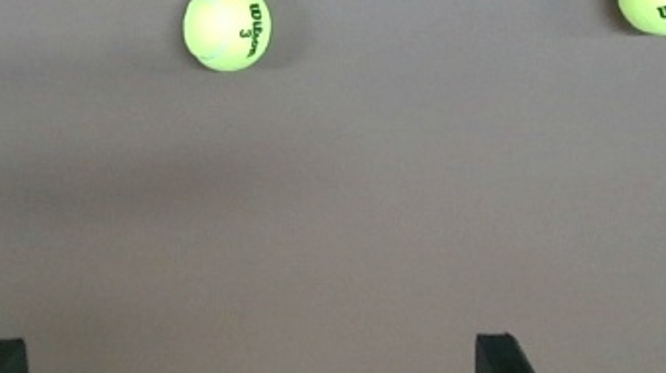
Query: Which horizontal and vertical shift centers the end effector on the tennis ball at 226,16, in cm? Just the number. Use signs: + is right and up.
Result: (-4.1, 5.5)
Query: How far ahead along the tool axis is the tennis ball at 226,16 from the TCP, in cm? Just the number.
Result: 40.3
